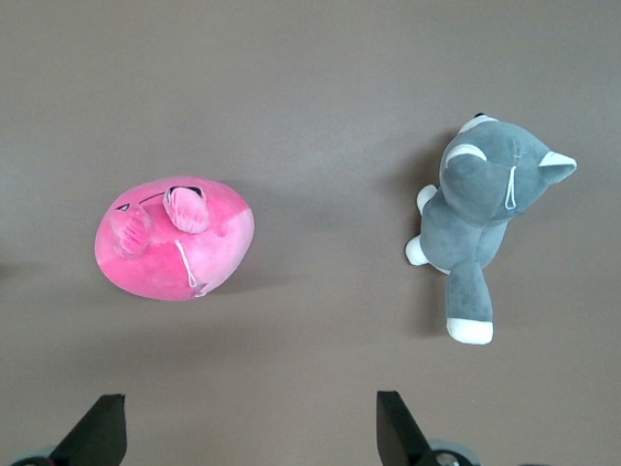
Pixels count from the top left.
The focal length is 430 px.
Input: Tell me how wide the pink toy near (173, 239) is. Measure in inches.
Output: 6.7 in.
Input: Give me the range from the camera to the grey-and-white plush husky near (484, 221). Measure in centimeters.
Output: 48.7 cm.
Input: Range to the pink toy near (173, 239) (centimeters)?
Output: 44.1 cm.
